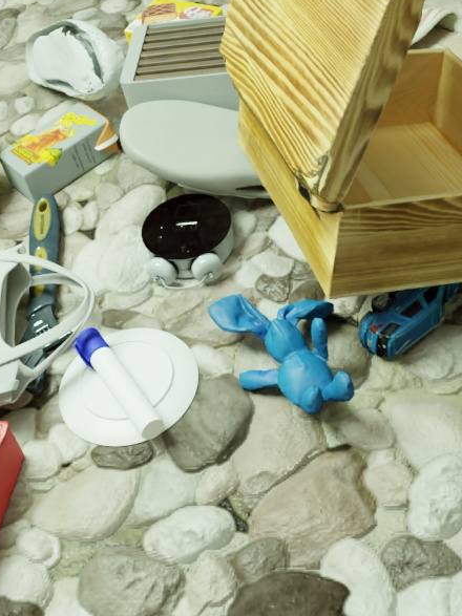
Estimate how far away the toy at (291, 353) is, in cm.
84.9
